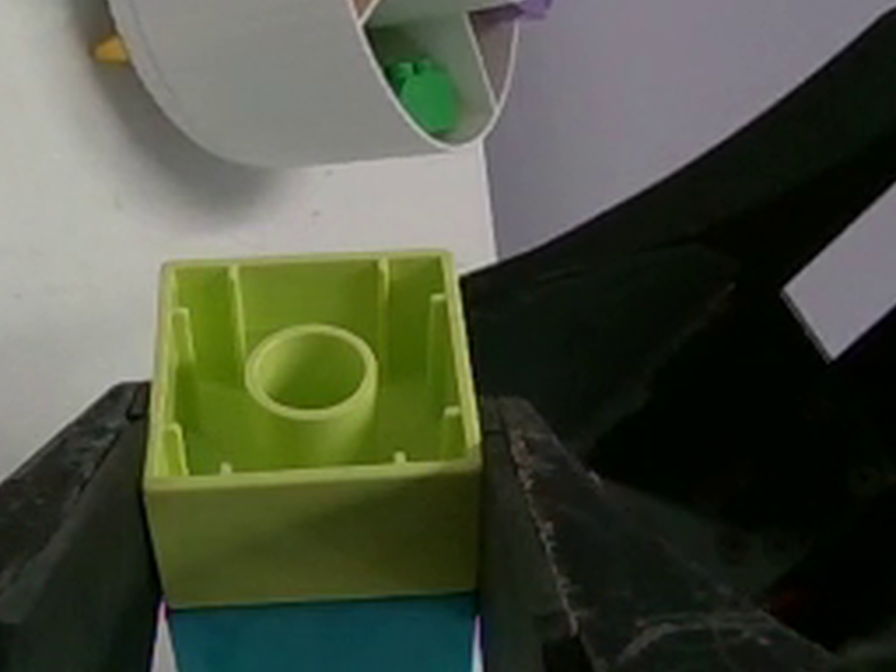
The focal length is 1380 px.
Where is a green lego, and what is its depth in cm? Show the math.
Pixel: (316, 446)
Opposite edges: (302, 260), (319, 600)
Span in the image = √((319 - 302)² + (600 - 260)²) = 340 px
Physical span ≈ 3.5 cm
Distance from the camera = focal length × physical span / span in the image = 1380 × 3.5 / 340 = 14.2 cm
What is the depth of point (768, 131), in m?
0.227
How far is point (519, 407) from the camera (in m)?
0.137
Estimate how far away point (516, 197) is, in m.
0.774
